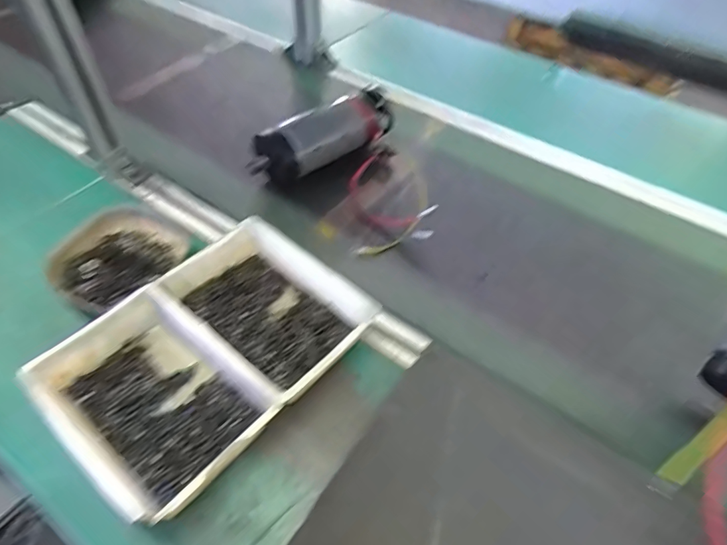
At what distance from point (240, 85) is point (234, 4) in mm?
715

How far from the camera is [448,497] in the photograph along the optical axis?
0.408 meters

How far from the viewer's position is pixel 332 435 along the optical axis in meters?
0.434

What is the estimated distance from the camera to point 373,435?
1.400 feet

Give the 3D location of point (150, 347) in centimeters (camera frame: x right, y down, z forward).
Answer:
(-23.1, 8.1, 49.0)

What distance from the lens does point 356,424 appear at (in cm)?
43.8

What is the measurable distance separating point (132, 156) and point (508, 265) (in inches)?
21.50

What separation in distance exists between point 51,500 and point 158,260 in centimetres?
26.9

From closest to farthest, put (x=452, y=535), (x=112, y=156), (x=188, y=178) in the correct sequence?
(x=452, y=535), (x=112, y=156), (x=188, y=178)

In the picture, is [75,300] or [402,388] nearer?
[402,388]

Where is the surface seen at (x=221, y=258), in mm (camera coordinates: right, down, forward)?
(-167, -16, 535)

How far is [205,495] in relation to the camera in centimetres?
40.4

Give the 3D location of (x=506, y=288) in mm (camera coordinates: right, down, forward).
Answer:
(178, 20, 565)

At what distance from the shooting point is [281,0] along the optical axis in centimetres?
136.1

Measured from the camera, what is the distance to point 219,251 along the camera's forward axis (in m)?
0.529

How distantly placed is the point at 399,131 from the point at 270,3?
90.8 centimetres

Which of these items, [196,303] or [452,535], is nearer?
[452,535]

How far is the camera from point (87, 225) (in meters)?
0.573

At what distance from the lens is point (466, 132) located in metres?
0.745

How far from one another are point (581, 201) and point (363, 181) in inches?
13.44

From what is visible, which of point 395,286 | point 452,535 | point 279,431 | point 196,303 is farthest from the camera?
point 395,286

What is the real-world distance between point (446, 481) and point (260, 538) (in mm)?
169

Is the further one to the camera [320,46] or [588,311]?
[320,46]
